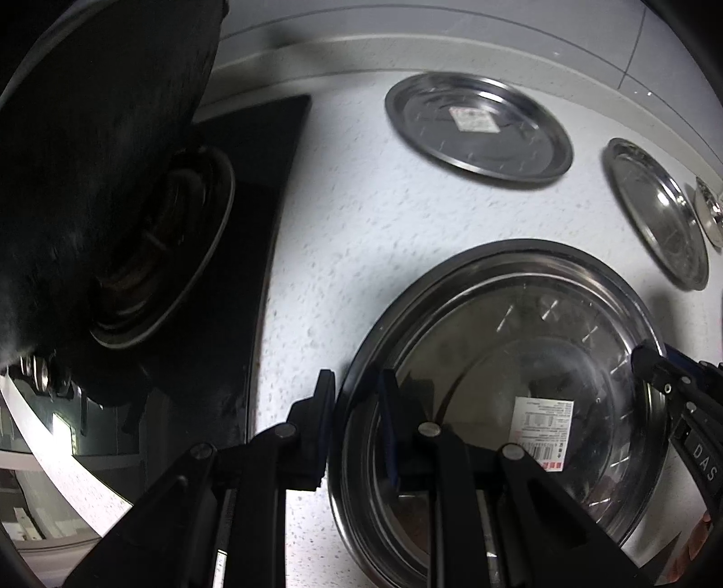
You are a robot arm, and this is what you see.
**Question:** What depth does the camera see pixel <184, 258> at? [mm] A rough figure will do. Don't use digits.
**Answer:** One hundred sixty millimetres

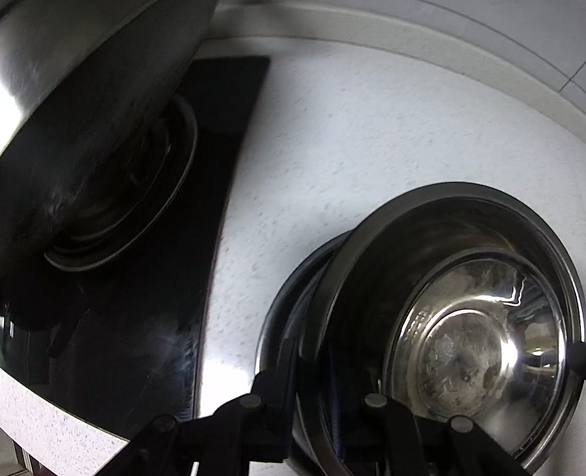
**Question:** What depth does the camera see pixel <485, 341> at? [mm] A rough figure will do. Don't use digits.
**Answer:** One hundred twenty-six millimetres

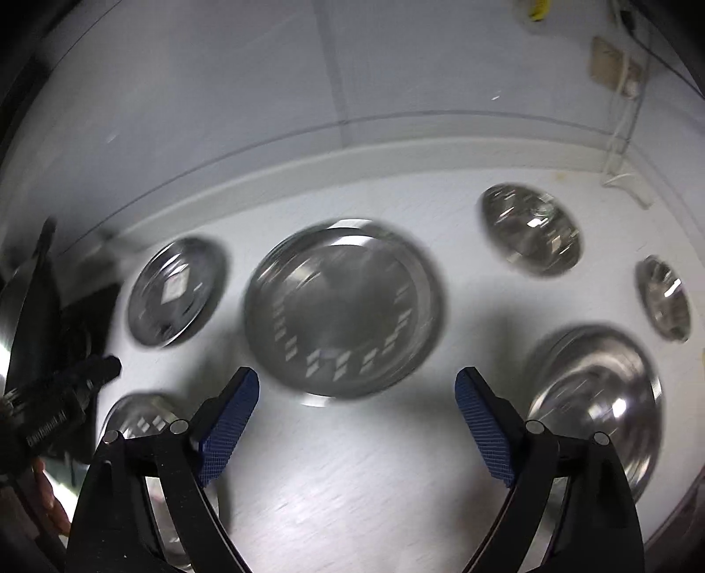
**Question:** What depth does the camera see pixel <335, 212> at? [mm] A rough figure will do. Don't use digits.
**Answer:** Three hundred twenty-two millimetres

